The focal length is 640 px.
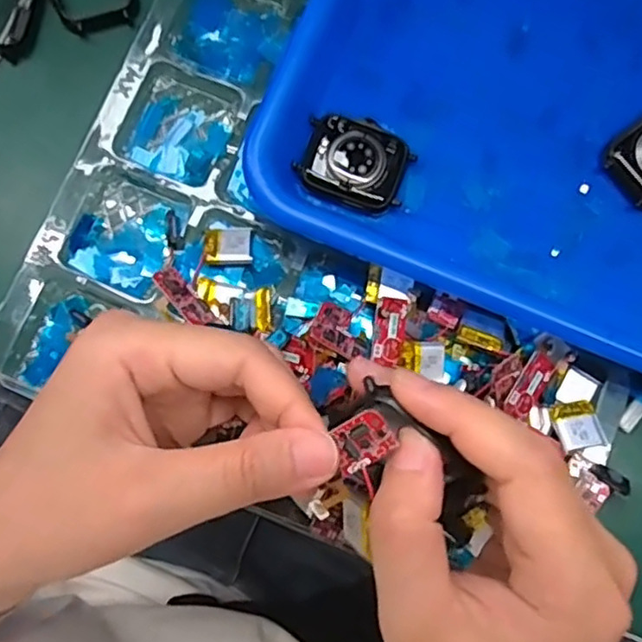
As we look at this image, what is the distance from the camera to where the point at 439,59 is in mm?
285

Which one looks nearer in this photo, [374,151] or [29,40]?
[374,151]

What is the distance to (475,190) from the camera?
28.0 cm

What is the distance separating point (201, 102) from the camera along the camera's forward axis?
29.5cm

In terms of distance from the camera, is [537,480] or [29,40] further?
[29,40]

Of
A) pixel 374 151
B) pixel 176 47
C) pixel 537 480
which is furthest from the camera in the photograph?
pixel 176 47

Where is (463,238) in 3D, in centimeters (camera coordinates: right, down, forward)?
(6.2, -3.6, 27.5)

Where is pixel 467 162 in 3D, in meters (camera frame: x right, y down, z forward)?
(0.065, -0.070, 0.281)

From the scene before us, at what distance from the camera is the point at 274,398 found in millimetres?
188

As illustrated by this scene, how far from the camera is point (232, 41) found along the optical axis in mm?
300

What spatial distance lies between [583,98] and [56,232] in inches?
9.51

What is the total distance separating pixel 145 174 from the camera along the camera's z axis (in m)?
0.289

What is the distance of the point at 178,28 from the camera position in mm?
298

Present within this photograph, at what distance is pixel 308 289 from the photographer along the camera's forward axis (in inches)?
11.18

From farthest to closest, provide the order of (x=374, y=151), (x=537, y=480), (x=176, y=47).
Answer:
(x=176, y=47) > (x=374, y=151) > (x=537, y=480)

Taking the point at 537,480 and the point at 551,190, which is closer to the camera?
the point at 537,480

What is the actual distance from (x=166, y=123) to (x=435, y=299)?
14.5 centimetres

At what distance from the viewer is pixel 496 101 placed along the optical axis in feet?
0.937

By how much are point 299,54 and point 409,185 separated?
7.0 centimetres

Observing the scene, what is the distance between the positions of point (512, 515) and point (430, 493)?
0.023 meters

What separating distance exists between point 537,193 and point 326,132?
9.8 centimetres

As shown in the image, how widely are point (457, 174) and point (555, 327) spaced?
0.079 metres

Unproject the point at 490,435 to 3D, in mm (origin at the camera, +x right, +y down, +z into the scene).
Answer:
(44, 30, 166)
